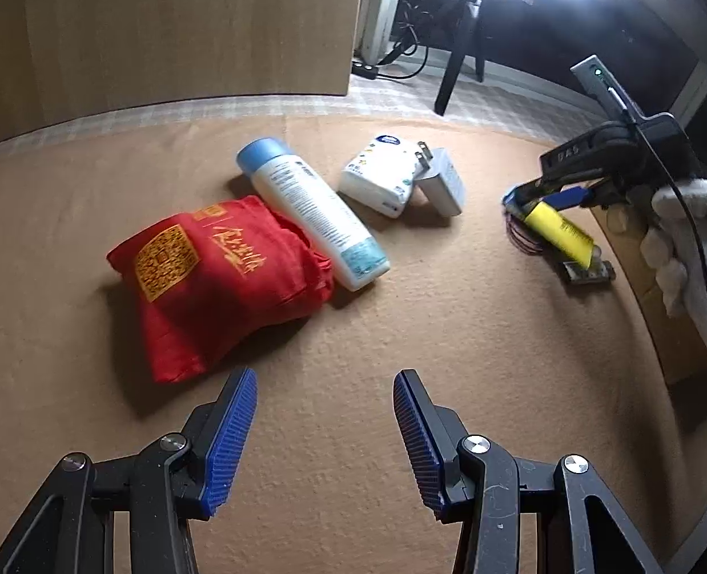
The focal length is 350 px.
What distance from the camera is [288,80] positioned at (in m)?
0.351

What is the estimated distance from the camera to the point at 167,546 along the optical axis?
0.139 feet

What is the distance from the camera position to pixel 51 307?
7.34 inches

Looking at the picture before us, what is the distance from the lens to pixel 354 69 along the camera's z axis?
1.355ft

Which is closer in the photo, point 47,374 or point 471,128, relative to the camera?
point 47,374

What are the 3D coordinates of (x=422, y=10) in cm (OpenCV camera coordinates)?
(10.9, -38.7, 37.4)

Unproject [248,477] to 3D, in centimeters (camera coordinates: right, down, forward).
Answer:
(-5.6, 10.7, 16.8)

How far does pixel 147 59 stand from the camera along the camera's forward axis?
282 mm

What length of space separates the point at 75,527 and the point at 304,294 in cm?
16.2

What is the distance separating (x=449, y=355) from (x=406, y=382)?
129 mm

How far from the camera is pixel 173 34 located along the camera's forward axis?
0.273 metres

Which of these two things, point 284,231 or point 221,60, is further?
point 221,60

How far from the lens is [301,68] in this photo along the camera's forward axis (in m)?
0.343

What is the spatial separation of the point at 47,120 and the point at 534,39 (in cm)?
78.2

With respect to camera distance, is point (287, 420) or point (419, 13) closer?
point (287, 420)

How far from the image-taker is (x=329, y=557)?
0.496ft

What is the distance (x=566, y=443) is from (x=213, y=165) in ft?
1.215
